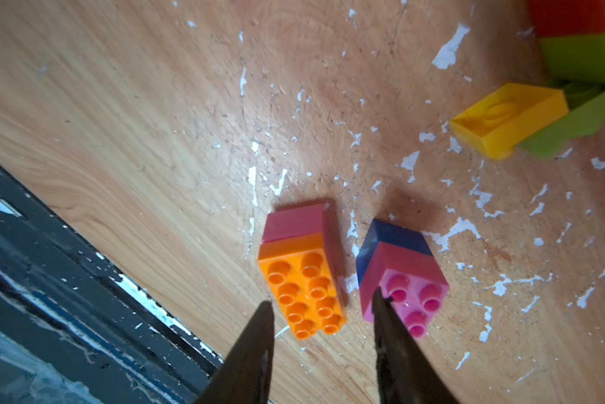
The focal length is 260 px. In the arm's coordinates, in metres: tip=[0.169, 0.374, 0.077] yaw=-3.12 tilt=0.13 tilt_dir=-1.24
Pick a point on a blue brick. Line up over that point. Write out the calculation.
Blue brick: at (396, 234)
Going straight down, the gripper lands at: (328, 267)
Error right in the image: about 0.037 m
Error up in the image: about 0.000 m
Image right, in the arm's axes = (cos(yaw), sin(yaw)) = (cos(-3.12), sin(-3.12)) = (-1.000, -0.022)
Image up, in the arm's axes = (-sin(yaw), cos(yaw)) = (0.022, -1.000)
Move = error right * image right + error up * image up = 0.037 * (-1.000, -0.022) + 0.000 * (0.022, -1.000) = (-0.037, -0.001) m
Goal = tip + move = (0.169, 0.374) + (-0.037, -0.001) = (0.132, 0.373) m
Distance to move = sqrt((-0.037)^2 + (-0.001)^2) = 0.037 m
Lined up before the move (within 0.02 m)? 0.037 >= 0.02, so no
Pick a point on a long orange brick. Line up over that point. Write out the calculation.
Long orange brick: at (303, 288)
Going straight down, the gripper lands at: (328, 267)
Error right in the image: about -0.011 m
Error up in the image: about -0.012 m
Image right, in the arm's axes = (cos(yaw), sin(yaw)) = (cos(-3.12), sin(-3.12)) = (-1.000, -0.022)
Image up, in the arm's axes = (-sin(yaw), cos(yaw)) = (0.022, -1.000)
Move = error right * image right + error up * image up = -0.011 * (-1.000, -0.022) + (-0.012) * (0.022, -1.000) = (0.011, 0.012) m
Goal = tip + move = (0.169, 0.374) + (0.011, 0.012) = (0.180, 0.386) m
Distance to move = sqrt(0.011^2 + 0.012^2) = 0.016 m
Lined up before the move (within 0.02 m)? 0.016 < 0.02, so yes
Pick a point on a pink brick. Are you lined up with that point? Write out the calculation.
Pink brick: at (413, 292)
Going straight down, the gripper lands at: (328, 267)
Error right in the image: about 0.040 m
Error up in the image: about -0.010 m
Image right, in the arm's axes = (cos(yaw), sin(yaw)) = (cos(-3.12), sin(-3.12)) = (-1.000, -0.022)
Image up, in the arm's axes = (-sin(yaw), cos(yaw)) = (0.022, -1.000)
Move = error right * image right + error up * image up = 0.040 * (-1.000, -0.022) + (-0.010) * (0.022, -1.000) = (-0.040, 0.009) m
Goal = tip + move = (0.169, 0.374) + (-0.040, 0.009) = (0.129, 0.383) m
Distance to move = sqrt((-0.040)^2 + 0.009^2) = 0.041 m
Lined up (within 0.02 m)? 0.041 >= 0.02, so no
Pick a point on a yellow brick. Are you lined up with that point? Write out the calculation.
Yellow brick: at (508, 118)
Going straight down, the gripper lands at: (328, 267)
Error right in the image: about 0.069 m
Error up in the image: about 0.063 m
Image right, in the arm's axes = (cos(yaw), sin(yaw)) = (cos(-3.12), sin(-3.12)) = (-1.000, -0.022)
Image up, in the arm's axes = (-sin(yaw), cos(yaw)) = (0.022, -1.000)
Move = error right * image right + error up * image up = 0.069 * (-1.000, -0.022) + 0.063 * (0.022, -1.000) = (-0.068, -0.065) m
Goal = tip + move = (0.169, 0.374) + (-0.068, -0.065) = (0.101, 0.309) m
Distance to move = sqrt((-0.068)^2 + (-0.065)^2) = 0.094 m
Lined up (within 0.02 m)? 0.094 >= 0.02, so no
